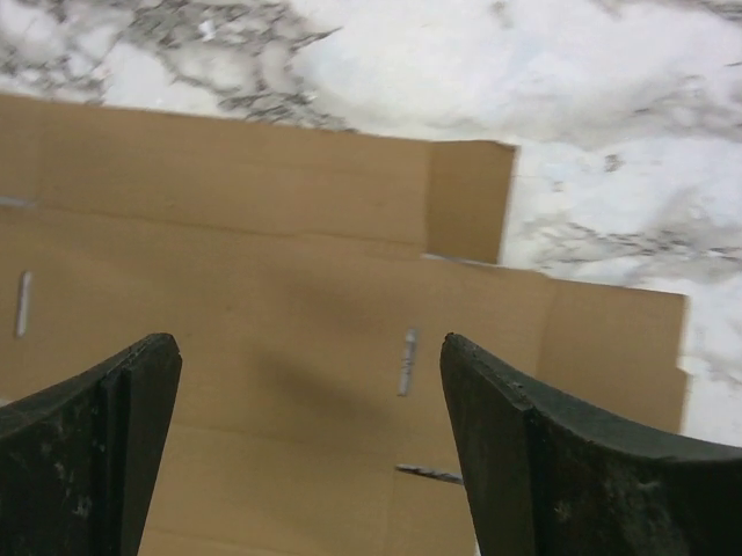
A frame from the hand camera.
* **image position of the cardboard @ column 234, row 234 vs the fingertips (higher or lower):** Higher.
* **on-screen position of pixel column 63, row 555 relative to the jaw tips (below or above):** Below.
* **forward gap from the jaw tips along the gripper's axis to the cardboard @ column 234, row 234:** 77 mm.
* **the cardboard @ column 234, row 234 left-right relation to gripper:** Left.
